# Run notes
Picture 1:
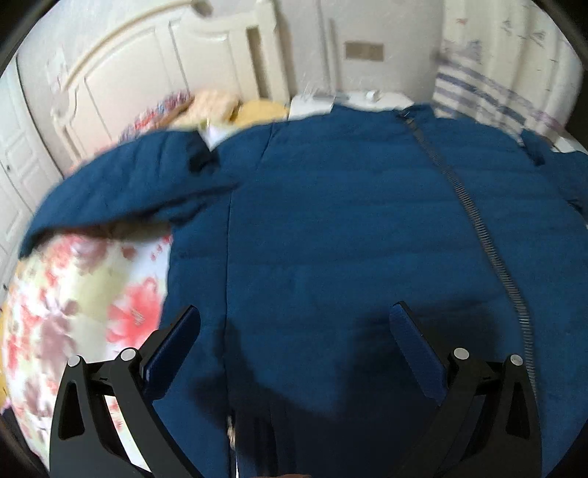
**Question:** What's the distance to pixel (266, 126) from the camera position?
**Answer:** 27.7 cm.

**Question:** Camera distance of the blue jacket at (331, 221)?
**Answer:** 17.5 cm.

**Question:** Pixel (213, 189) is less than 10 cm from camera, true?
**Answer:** No.

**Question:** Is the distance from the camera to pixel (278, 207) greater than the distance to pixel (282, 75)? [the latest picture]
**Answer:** No.

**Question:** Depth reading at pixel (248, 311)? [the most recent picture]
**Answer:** 14.3 cm.

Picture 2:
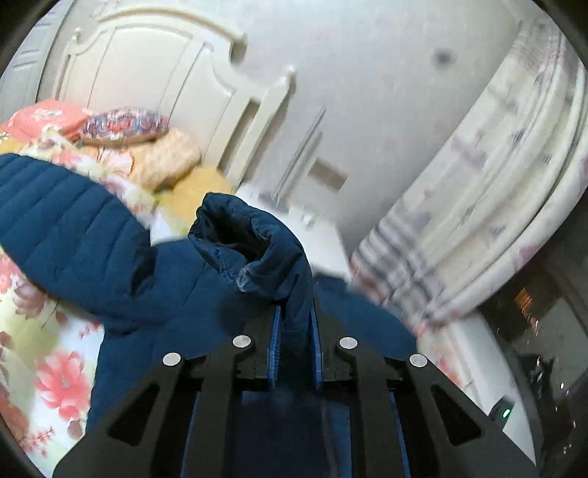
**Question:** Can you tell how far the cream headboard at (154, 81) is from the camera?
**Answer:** 73.9 cm.

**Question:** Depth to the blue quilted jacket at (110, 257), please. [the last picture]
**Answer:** 17.4 cm.

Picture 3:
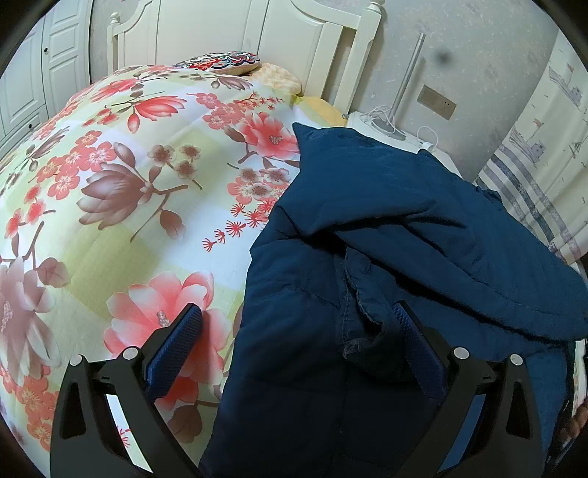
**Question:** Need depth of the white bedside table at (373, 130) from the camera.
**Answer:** 74.7 cm.

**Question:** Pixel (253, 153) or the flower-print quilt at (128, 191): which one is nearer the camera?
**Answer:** The flower-print quilt at (128, 191).

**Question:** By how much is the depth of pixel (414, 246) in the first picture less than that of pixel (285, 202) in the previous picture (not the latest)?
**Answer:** 89.9 cm.

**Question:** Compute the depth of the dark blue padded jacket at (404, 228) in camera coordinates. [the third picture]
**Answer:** 13.1 cm.

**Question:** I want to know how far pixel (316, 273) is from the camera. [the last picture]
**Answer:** 13.2 cm.

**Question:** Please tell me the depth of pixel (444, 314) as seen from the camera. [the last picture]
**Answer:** 12.0 cm.

